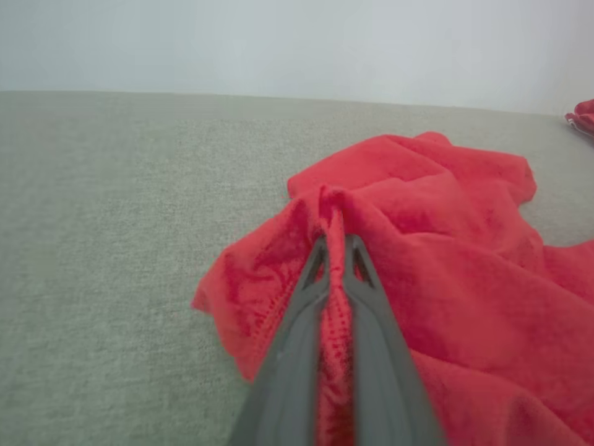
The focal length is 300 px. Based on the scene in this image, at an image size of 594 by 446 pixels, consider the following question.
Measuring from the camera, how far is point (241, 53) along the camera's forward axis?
1.511 feet

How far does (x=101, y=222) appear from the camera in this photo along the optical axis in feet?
0.557

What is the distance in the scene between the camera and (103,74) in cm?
44.7

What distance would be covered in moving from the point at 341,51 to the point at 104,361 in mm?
509

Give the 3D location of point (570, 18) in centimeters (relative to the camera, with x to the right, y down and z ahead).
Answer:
(51.1, -38.8, 48.7)

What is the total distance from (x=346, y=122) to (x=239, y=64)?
264mm

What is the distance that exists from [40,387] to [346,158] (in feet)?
0.590

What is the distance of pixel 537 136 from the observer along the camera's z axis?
32.6cm

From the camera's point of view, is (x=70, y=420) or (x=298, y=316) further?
(x=70, y=420)

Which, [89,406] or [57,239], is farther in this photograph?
[57,239]

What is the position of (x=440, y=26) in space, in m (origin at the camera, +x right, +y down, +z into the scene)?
(0.238, -0.329, 0.473)

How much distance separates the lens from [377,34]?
470 mm

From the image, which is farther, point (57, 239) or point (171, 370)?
point (57, 239)

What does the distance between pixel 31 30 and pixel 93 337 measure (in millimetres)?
474

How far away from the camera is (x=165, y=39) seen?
435 millimetres

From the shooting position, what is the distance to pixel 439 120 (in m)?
0.329

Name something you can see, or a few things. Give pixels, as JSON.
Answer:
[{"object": "garment", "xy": [494, 297]}]

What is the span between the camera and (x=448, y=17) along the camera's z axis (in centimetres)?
46.5
